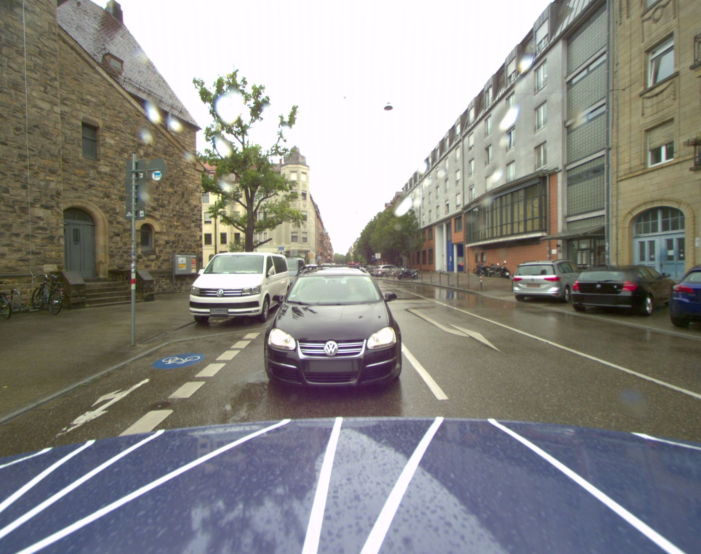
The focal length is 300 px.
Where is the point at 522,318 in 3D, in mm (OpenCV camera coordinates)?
(6699, 1610, 11899)

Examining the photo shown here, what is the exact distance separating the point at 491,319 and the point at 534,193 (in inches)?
640

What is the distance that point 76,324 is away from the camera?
7.69m

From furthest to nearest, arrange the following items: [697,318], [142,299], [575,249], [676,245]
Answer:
[575,249] → [676,245] → [142,299] → [697,318]

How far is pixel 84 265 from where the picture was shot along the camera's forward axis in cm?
1129

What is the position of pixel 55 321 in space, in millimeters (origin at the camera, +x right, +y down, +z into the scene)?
(-8233, 1229, 8011)

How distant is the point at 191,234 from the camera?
15414 millimetres

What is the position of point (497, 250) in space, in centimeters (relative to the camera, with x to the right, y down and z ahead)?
(1317, -240, 2711)

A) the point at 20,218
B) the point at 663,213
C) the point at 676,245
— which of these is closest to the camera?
the point at 20,218

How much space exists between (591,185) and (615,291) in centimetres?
1218

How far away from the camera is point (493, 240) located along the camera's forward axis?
2586 centimetres

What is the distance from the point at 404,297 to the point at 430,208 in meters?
34.6

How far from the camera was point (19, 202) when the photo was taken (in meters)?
8.68

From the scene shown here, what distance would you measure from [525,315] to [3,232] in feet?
58.1

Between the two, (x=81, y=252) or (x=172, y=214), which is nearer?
(x=81, y=252)

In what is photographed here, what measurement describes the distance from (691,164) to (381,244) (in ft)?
136

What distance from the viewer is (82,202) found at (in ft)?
36.1

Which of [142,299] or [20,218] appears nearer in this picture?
[20,218]

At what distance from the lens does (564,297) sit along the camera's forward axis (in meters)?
11.3

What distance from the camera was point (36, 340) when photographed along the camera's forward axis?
6147 millimetres

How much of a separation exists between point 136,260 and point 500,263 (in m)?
26.7

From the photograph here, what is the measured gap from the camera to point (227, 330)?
7.15 meters

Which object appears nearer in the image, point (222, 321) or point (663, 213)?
point (222, 321)
